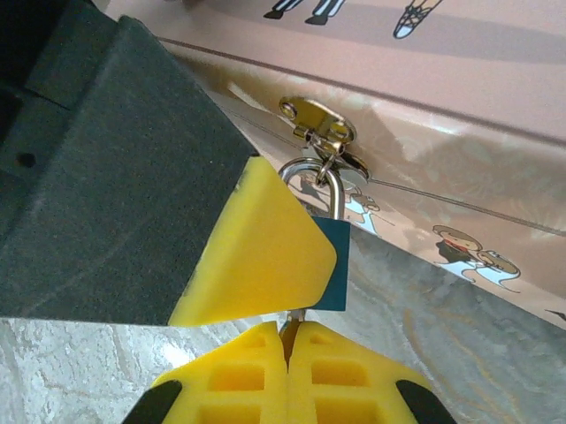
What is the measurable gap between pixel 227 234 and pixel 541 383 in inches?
6.14

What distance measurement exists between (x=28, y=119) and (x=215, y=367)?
0.06m

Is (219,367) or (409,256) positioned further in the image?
(409,256)

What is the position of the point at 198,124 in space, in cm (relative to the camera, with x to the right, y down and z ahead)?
(-1.6, -1.6, 6.3)

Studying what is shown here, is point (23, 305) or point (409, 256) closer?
point (23, 305)

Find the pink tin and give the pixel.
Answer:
(441, 88)

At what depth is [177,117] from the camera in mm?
61

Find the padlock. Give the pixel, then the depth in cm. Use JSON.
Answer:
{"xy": [334, 276], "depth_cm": 9.4}

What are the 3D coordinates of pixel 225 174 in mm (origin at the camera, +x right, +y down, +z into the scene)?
(-11, -7, 67)

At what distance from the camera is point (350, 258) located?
0.603 feet

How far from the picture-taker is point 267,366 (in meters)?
0.07

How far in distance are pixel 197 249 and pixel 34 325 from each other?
24.6cm

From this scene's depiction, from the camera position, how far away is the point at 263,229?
7.1 centimetres

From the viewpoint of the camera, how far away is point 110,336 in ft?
0.71

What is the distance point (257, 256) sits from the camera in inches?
2.87

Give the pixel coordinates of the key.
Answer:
(297, 316)

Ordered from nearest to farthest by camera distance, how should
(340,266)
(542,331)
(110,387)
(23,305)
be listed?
(23,305)
(340,266)
(542,331)
(110,387)

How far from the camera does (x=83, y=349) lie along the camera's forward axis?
0.727ft

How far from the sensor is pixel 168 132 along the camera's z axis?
0.06 metres
